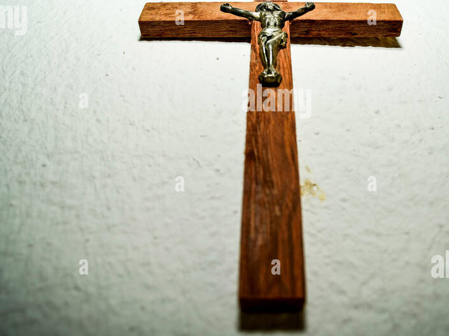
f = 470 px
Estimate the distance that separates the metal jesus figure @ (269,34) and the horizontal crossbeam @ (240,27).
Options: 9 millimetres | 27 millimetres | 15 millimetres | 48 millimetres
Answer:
27 millimetres
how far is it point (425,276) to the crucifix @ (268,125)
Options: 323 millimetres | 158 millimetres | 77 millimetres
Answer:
77 millimetres
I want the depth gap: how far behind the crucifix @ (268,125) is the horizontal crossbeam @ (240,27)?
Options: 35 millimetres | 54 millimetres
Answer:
54 millimetres
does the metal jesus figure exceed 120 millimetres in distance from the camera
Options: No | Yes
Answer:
Yes
